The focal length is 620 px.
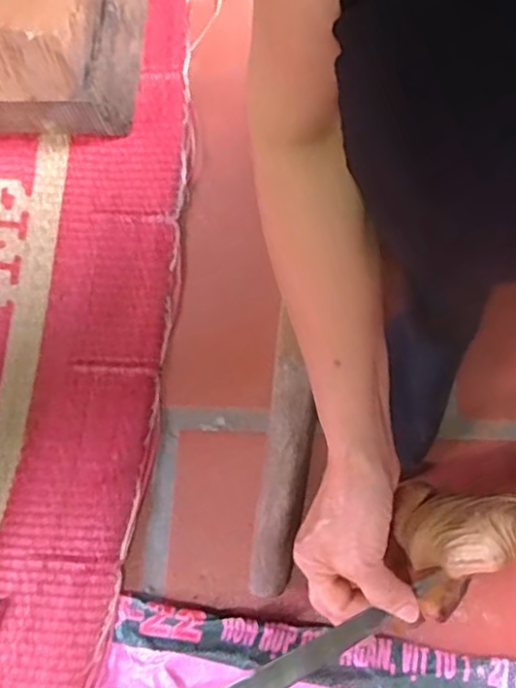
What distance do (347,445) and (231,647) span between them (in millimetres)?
233

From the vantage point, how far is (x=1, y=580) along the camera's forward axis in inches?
21.67

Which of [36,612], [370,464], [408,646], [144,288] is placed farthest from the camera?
[144,288]

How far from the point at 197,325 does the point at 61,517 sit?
0.678ft

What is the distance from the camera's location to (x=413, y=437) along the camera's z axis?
1.664 ft

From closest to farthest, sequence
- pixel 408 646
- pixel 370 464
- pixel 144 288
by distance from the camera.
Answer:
pixel 370 464, pixel 408 646, pixel 144 288

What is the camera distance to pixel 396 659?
48.0cm

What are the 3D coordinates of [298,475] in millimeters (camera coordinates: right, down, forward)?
(35, 110, 516)

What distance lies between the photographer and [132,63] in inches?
25.51

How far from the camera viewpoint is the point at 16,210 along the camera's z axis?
64.9 cm

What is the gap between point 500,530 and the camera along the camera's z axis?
382 millimetres

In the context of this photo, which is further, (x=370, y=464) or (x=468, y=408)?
(x=468, y=408)

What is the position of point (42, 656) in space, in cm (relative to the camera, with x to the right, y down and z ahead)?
(-17.7, 25.9, 52.5)

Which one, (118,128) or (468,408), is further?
(118,128)

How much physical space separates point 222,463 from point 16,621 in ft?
0.702

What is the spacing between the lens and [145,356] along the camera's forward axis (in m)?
0.585

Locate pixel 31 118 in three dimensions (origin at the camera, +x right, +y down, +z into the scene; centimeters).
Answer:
(-22.4, -22.4, 64.7)

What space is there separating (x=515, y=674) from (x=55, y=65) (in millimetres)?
657

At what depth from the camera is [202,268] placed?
594mm

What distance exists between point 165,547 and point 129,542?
0.031 meters

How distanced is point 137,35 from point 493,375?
0.494m

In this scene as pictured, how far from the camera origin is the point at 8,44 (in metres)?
0.597
